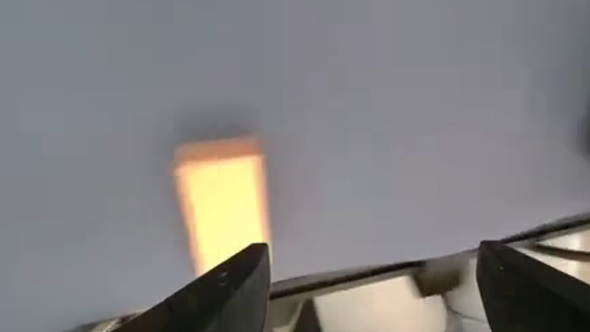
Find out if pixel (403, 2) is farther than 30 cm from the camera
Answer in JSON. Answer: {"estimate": false}
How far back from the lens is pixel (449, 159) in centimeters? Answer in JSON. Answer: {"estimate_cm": 20.6}
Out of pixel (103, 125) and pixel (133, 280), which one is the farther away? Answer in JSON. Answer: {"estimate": "pixel (133, 280)"}
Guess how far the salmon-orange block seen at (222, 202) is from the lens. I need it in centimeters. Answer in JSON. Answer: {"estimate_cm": 17.5}
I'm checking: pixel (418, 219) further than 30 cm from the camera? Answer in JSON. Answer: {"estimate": false}
